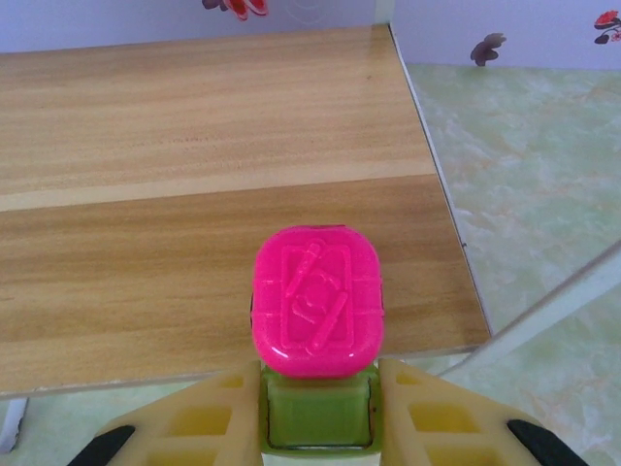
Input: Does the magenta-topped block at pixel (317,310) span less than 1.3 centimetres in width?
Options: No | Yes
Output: No
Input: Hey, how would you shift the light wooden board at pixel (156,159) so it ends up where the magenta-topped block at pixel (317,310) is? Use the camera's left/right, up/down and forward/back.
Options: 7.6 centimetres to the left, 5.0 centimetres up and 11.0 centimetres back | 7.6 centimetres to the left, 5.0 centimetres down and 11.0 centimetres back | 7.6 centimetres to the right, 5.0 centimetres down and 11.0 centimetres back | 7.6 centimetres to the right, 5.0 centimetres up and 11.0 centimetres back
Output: 7.6 centimetres to the right, 5.0 centimetres down and 11.0 centimetres back
